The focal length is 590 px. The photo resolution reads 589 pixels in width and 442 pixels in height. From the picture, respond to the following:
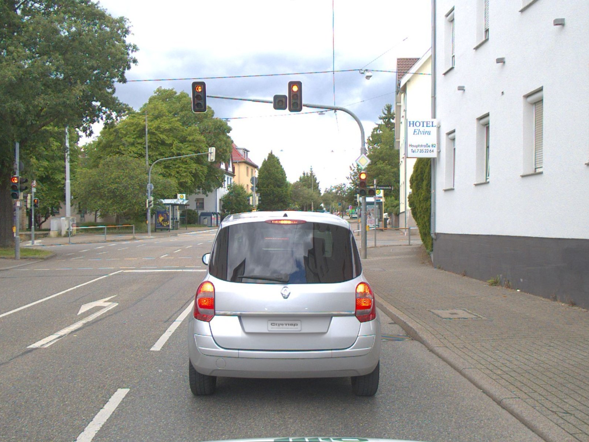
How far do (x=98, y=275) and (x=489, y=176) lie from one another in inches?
408

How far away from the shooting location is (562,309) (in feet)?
29.6

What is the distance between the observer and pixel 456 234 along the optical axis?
15022mm

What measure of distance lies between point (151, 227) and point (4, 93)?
3536cm

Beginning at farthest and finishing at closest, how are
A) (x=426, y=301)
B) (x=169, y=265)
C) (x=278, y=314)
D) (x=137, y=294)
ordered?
(x=169, y=265)
(x=137, y=294)
(x=426, y=301)
(x=278, y=314)

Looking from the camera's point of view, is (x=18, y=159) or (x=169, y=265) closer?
(x=169, y=265)

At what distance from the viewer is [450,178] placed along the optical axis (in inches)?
620

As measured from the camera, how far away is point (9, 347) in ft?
23.2

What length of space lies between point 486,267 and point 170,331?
7.69 m

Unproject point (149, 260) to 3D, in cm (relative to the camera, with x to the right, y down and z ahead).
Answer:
(-526, 138, 2154)

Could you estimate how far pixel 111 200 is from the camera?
161ft

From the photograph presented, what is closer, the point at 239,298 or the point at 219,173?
the point at 239,298

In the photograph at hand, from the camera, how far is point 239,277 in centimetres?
480

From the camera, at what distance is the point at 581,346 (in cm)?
670

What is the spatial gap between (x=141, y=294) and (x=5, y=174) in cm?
1636

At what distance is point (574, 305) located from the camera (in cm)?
932

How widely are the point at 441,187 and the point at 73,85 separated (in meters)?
16.7

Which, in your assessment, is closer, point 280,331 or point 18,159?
point 280,331

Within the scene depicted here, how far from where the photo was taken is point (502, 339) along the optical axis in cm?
714

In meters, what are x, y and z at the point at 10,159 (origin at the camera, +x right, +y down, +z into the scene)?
(-12.03, -2.47, 25.04)

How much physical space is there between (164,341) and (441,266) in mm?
10474

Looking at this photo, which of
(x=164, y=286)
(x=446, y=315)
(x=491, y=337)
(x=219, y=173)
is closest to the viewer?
(x=491, y=337)

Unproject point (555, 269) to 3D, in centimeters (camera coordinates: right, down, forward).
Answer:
(439, 78, 1003)
